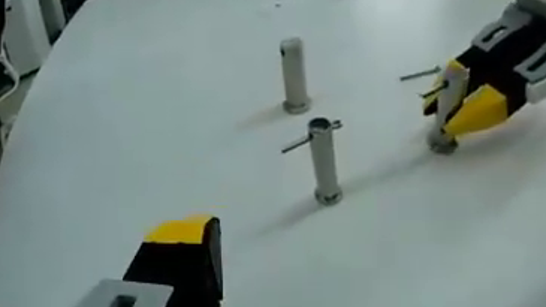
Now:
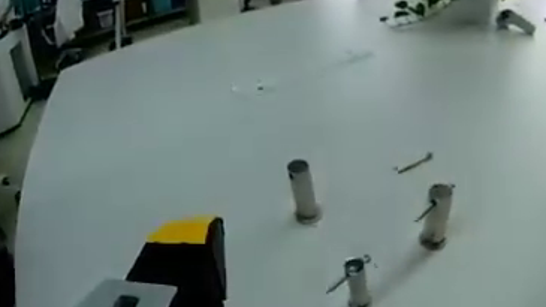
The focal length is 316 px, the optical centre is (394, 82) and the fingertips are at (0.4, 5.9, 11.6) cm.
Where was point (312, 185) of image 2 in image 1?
[304, 73]
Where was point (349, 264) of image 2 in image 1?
[314, 123]
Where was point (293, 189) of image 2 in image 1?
[284, 71]
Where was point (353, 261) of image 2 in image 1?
[319, 120]
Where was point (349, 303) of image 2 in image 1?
[316, 193]
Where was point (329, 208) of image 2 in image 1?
[321, 103]
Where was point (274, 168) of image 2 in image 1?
[274, 68]
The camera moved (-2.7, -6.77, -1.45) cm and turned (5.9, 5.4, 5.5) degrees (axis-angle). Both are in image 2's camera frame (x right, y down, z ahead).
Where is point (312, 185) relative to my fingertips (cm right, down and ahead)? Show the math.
In image 1: (304, 73)
Lens distortion: too large to triangulate
Depth ≈ 26.5 cm
Right of the camera ≈ -7.3 cm
Down from the camera ≈ 9.2 cm
Offset = (right, down, depth) - fingertips = (-7.3, 9.2, 26.5) - (0.4, 5.9, 11.6) = (-7.7, 3.3, 14.9) cm
If I closed now, would that point be between the fingertips? no
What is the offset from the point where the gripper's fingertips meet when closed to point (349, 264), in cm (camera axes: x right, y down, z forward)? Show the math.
In image 1: (314, 123)
Lens distortion: too large to triangulate
Depth ≈ 17.2 cm
Right of the camera ≈ -2.8 cm
Down from the camera ≈ 11.3 cm
Offset = (right, down, depth) - fingertips = (-2.8, 11.3, 17.2) - (0.4, 5.9, 11.6) = (-3.2, 5.4, 5.6) cm
If I closed now, would that point be between the fingertips? no
